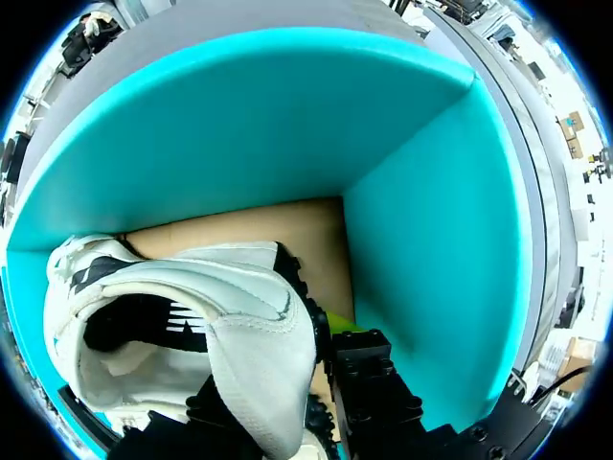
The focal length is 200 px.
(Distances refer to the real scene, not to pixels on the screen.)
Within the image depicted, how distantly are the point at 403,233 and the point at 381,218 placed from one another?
20 millimetres

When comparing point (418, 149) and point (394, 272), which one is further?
point (394, 272)

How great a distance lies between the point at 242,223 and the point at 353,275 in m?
0.093

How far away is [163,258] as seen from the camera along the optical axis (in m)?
0.144

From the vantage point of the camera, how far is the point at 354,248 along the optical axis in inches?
5.54

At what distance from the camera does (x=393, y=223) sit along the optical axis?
8.4cm

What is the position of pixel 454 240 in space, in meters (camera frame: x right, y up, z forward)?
(0.044, -0.001, 0.047)

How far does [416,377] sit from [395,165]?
0.095m

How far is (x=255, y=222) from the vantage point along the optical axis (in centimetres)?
15.1

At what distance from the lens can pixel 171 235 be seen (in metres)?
0.145

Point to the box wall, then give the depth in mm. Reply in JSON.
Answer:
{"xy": [421, 192], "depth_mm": 60}

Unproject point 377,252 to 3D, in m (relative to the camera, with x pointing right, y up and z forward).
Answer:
(0.039, -0.009, 0.104)

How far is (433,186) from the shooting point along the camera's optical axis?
0.176 feet

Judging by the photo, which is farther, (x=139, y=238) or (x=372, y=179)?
(x=139, y=238)

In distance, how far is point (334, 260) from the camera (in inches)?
6.08

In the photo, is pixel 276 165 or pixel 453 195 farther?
pixel 276 165

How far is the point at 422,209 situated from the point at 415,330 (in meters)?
0.051

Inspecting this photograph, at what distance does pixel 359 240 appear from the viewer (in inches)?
5.10
